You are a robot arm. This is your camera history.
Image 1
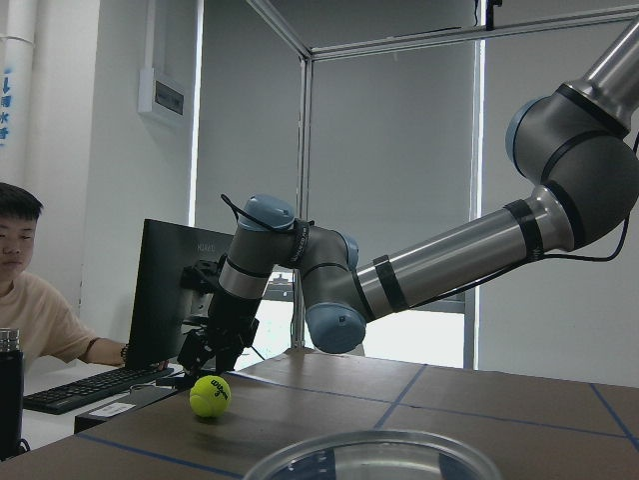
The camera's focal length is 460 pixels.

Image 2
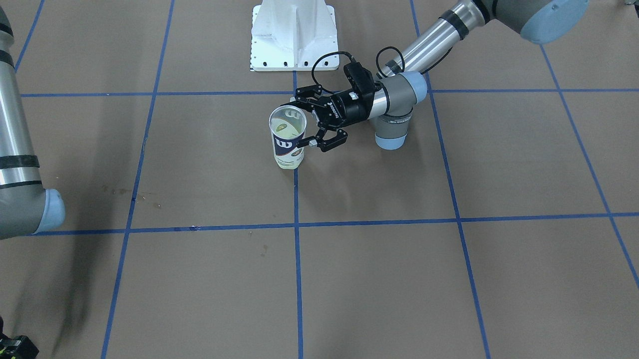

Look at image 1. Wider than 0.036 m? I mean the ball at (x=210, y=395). yes
